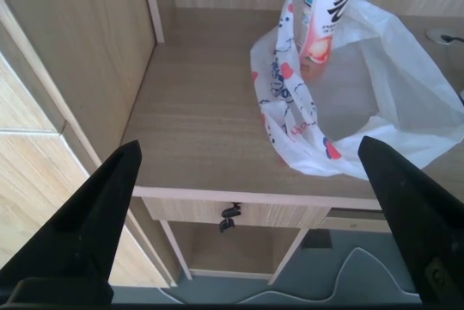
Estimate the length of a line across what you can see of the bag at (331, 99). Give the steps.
True span ≈ 26.1 cm
Edge pixels: (271, 142), (416, 41)
Span in the image = √((416 − 271)² + (142 − 41)²) = 177 px
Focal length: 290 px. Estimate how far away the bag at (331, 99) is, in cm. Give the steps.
Distance from the camera = focal length × true span ÷ span in the image = 290 × 26.1 ÷ 177 = 42.8 cm
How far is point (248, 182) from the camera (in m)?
0.379
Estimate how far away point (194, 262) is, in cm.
86.2
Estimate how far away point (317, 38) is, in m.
0.429
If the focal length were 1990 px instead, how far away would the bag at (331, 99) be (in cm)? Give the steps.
Distance from the camera = focal length × true span ÷ span in the image = 1990 × 26.1 ÷ 177 = 293.4 cm
